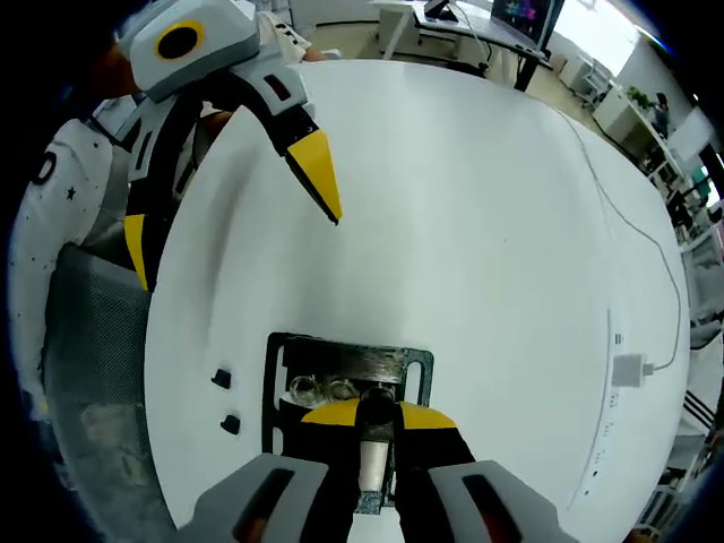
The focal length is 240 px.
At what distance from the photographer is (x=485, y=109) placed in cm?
27.0

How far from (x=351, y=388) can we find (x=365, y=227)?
5.51 inches

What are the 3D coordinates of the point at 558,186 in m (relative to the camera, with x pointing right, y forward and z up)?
(0.257, 0.238, 0.141)

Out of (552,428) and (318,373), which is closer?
(318,373)

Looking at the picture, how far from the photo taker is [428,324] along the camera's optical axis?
0.644 ft

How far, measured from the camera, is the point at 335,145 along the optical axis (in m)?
0.241

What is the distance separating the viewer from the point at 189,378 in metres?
0.179

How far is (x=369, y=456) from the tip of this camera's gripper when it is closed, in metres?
0.063

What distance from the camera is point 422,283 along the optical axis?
0.670ft

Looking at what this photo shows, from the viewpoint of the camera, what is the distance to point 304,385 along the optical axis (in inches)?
5.53

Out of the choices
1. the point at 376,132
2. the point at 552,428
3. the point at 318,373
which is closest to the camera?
the point at 318,373

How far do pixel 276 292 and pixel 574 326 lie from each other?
310 millimetres

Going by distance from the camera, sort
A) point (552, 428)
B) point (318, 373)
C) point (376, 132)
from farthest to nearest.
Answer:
point (376, 132) > point (552, 428) > point (318, 373)

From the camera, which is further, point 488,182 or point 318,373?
point 488,182

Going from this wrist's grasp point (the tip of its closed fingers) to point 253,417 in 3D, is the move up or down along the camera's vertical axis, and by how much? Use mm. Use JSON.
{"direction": "down", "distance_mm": 56}

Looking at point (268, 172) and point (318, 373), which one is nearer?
point (318, 373)

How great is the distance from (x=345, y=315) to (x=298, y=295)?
4.5cm

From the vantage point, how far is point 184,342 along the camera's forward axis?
0.188m

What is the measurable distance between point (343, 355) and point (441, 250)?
0.422 ft

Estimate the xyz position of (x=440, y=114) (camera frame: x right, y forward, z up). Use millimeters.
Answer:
(93, 259, 238)

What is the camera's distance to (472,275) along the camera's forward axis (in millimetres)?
206

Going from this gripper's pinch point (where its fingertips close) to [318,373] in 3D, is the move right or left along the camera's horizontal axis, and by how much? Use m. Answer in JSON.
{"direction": "left", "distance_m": 0.039}

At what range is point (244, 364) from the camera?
0.608 feet

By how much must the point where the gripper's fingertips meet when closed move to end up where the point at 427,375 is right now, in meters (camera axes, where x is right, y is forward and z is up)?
(0.040, 0.056, -0.009)

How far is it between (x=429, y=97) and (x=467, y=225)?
23.0 centimetres

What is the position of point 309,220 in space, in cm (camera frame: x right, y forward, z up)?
(-6.0, 21.7, 6.4)

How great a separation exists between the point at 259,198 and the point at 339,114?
0.516 ft
